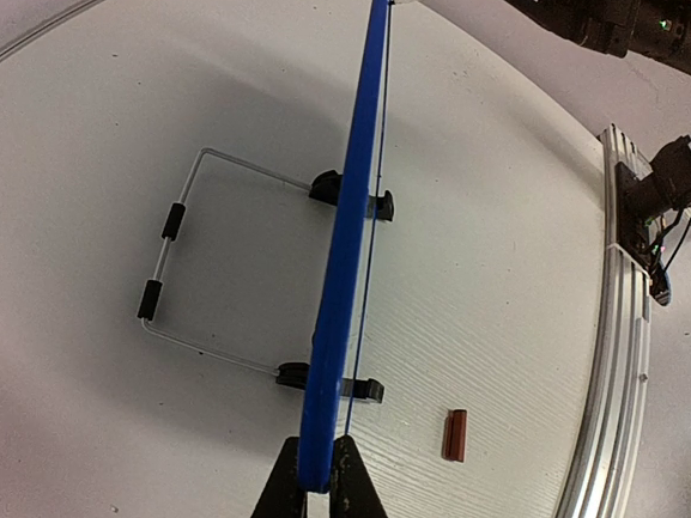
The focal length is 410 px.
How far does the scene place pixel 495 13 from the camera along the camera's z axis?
0.569 m

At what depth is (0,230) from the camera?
0.234m

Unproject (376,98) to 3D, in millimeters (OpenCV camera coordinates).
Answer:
(8, -41, 99)

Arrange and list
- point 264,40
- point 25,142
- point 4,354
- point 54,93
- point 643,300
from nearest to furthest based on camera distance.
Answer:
point 4,354, point 25,142, point 54,93, point 264,40, point 643,300

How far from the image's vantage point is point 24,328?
0.711ft

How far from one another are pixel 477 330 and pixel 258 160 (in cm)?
24.2

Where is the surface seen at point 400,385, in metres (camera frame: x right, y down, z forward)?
(0.042, 0.096, 0.298)

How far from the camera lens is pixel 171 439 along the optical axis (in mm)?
227

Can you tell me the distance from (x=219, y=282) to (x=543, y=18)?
0.930 ft

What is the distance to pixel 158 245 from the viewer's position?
278 millimetres

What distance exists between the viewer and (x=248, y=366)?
0.265 meters

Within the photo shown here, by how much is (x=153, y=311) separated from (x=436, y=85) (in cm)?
42.7

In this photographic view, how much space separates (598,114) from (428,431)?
2.110ft

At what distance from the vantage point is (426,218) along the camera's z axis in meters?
0.377

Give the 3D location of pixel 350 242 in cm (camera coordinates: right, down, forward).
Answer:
(0.1, -0.3, 7.9)

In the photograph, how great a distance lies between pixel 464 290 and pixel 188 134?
281 millimetres

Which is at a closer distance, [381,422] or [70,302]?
[70,302]

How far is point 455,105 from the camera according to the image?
478 mm

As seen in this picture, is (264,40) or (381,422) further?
(264,40)

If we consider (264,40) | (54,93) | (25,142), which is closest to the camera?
(25,142)

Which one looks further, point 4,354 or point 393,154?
point 393,154

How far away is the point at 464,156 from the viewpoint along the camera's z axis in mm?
438

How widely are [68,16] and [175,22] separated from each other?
0.451ft
